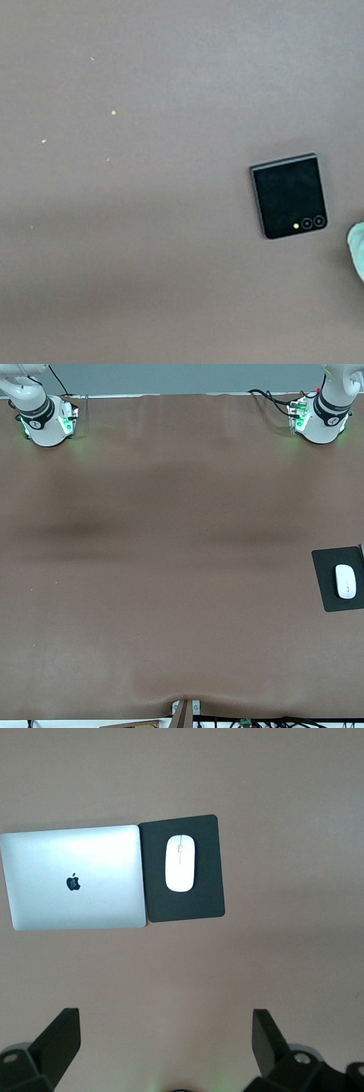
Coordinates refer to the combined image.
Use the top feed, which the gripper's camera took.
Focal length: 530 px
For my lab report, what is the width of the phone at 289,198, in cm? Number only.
7.2
